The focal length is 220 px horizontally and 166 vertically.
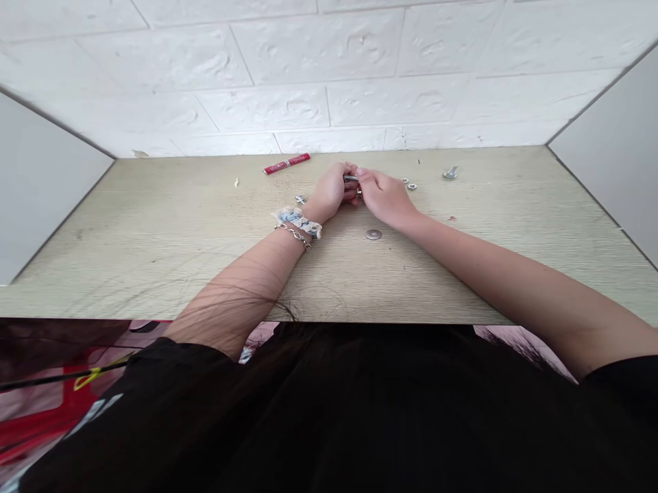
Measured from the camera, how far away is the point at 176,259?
0.33m

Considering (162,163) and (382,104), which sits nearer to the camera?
(382,104)

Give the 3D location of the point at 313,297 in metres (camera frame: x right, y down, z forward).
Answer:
(-0.019, 0.084, 0.268)

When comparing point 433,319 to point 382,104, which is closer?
point 433,319

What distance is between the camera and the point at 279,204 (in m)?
0.36

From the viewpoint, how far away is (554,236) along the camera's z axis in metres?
0.28

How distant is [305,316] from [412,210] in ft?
0.70

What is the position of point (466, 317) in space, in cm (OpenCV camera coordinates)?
(15.6, 10.5, 23.8)

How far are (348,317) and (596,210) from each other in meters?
0.41

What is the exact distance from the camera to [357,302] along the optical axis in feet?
0.85

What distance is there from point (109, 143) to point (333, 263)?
1.868 feet

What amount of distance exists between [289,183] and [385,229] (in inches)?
8.10

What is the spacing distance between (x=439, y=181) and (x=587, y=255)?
0.782ft

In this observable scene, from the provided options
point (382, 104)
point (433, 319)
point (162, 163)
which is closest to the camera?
point (433, 319)

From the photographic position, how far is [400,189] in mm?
281

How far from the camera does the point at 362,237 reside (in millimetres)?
310

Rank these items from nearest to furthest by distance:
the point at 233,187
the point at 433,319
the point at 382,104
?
the point at 433,319 < the point at 382,104 < the point at 233,187

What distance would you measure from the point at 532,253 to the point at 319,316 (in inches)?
11.68

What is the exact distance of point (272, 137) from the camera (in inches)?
16.20

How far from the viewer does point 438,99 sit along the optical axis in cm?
32.3

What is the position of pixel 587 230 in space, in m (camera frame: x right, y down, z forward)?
(0.358, -0.029, 0.287)

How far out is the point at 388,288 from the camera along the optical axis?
0.869ft

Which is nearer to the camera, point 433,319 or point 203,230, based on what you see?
point 433,319
